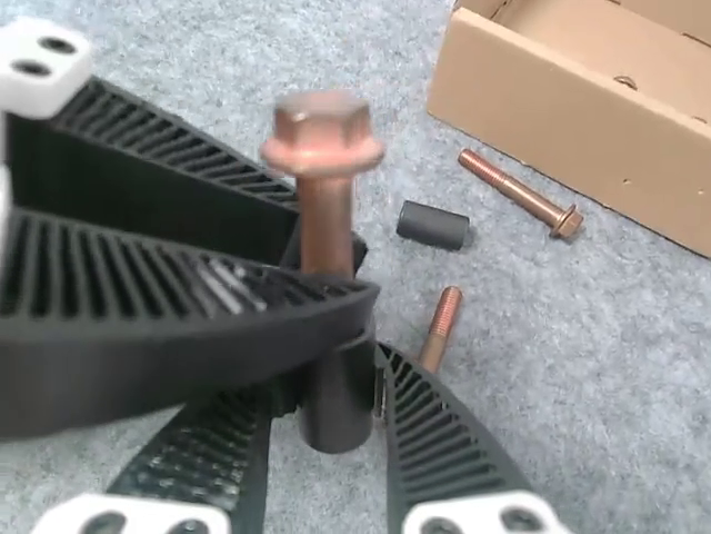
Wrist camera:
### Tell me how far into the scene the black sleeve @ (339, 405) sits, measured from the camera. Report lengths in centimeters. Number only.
11.5

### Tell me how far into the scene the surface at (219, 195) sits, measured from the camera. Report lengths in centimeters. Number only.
9.8

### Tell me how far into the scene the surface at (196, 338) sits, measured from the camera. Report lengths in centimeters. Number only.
6.9

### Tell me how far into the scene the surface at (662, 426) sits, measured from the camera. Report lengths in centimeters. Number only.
23.0

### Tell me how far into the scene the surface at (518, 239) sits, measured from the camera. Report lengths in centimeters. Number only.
26.8

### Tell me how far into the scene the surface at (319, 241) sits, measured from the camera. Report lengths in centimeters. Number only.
9.4

